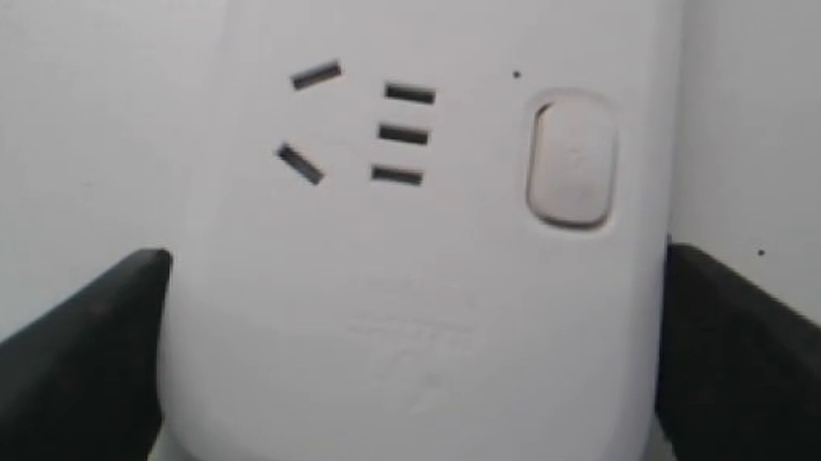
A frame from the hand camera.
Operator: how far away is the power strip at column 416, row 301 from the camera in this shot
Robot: around 10.1 cm
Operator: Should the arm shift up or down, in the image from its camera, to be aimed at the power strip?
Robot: up
